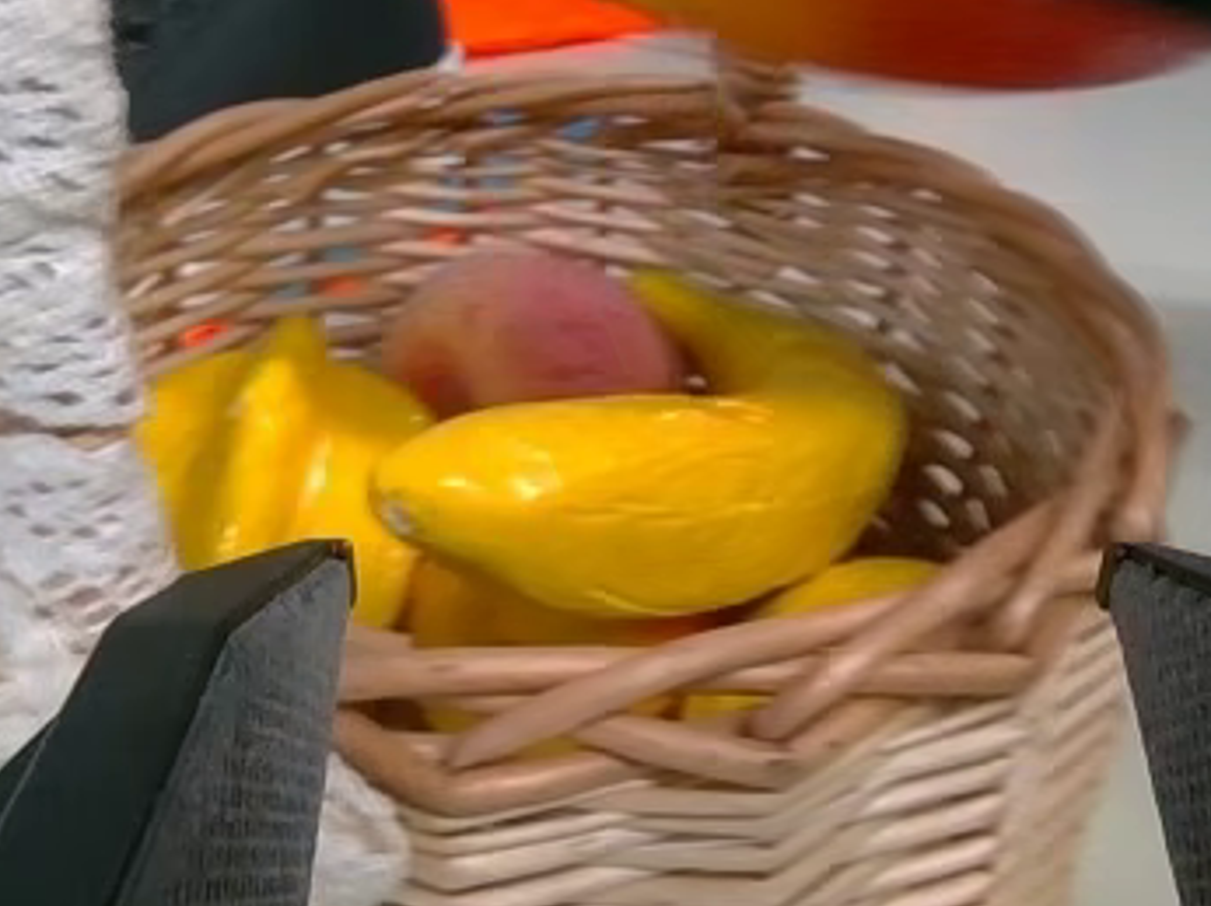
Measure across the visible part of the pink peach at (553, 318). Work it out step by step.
Real size ≈ 5.4 cm
Opposite edges: (388, 337), (645, 309)
Size in pixels = √((645 − 388)² + (337 − 309)²) = 259 px
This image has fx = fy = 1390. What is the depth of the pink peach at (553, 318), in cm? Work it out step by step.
Depth = focal length × real size / size in pixels = 1390 × 5.4 / 259 = 29.0 cm
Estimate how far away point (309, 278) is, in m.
0.29
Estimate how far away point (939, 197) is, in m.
0.26
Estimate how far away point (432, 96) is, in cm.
28.8
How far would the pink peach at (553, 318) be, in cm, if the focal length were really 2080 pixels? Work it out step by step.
Depth = focal length × real size / size in pixels = 2080 × 5.4 / 259 = 43.4 cm
